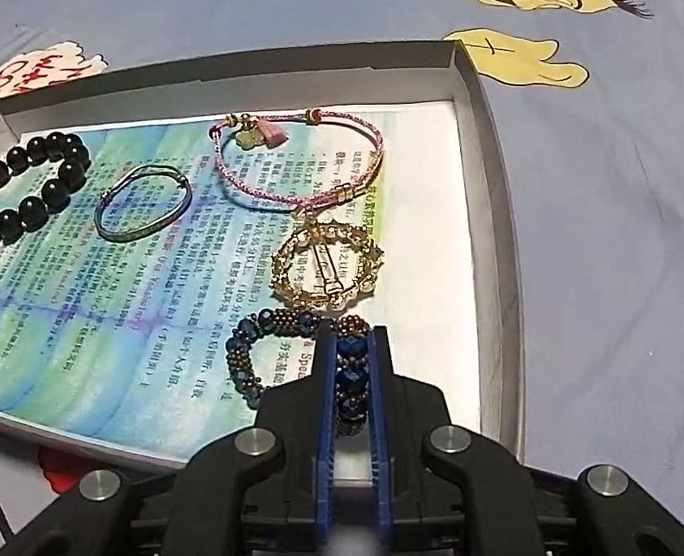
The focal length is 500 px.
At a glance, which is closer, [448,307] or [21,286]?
[448,307]

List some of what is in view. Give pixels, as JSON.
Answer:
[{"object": "blue beaded bracelet", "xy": [272, 337]}]

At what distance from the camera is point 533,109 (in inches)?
8.95

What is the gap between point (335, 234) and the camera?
187mm

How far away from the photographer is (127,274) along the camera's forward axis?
189mm

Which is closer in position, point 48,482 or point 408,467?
point 408,467

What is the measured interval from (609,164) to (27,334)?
10.20 inches

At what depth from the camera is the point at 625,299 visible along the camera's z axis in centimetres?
15.4

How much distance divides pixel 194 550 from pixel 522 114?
23.1 centimetres

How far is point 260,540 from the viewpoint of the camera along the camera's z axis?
0.225 ft

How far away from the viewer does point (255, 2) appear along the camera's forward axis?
0.366 meters

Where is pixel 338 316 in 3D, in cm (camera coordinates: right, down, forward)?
(-0.1, 1.3, 16.4)

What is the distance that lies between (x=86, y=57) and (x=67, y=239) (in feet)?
0.719

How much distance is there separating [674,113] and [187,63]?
0.266 m

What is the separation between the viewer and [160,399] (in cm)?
15.1

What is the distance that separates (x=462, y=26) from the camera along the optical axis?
0.985 feet

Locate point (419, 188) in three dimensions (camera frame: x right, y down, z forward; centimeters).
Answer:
(3.1, -3.6, 19.7)
